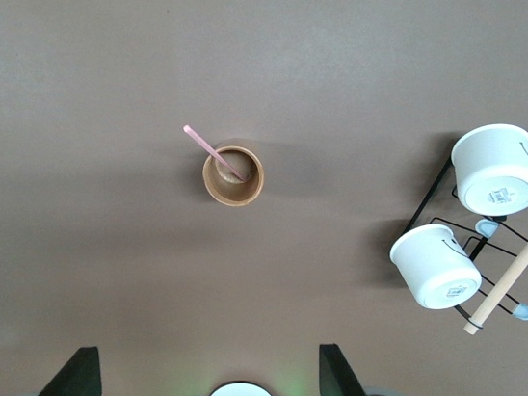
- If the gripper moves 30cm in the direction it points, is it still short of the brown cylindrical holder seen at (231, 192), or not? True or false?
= True.
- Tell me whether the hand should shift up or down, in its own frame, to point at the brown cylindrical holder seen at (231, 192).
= Up.
